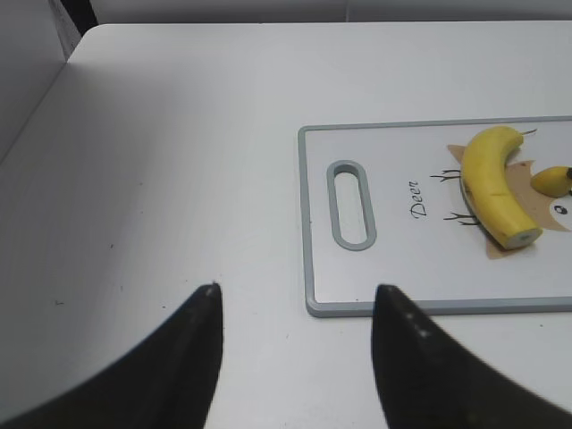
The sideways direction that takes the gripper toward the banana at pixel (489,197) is right.
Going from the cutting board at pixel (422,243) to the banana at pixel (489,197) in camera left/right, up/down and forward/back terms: 5.7 centimeters right, 4.1 centimeters up and 0.4 centimeters back.
